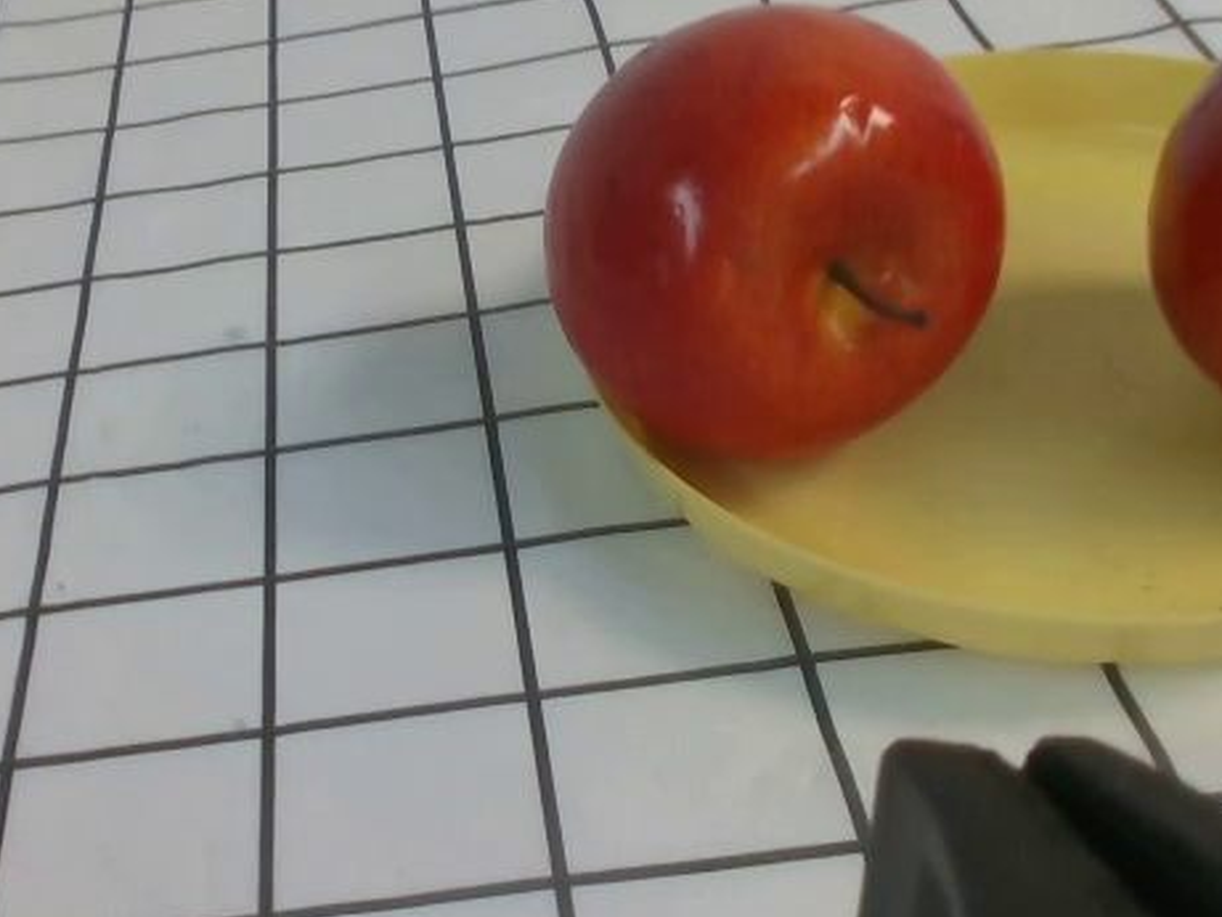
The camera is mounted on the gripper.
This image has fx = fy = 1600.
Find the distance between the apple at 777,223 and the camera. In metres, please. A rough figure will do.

Estimated at 0.27m.

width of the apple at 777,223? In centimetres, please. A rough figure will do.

It's about 8cm across.

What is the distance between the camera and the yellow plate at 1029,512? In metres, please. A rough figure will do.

Approximately 0.30m.

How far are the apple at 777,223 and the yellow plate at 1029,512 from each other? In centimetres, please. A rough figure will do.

8cm or so.

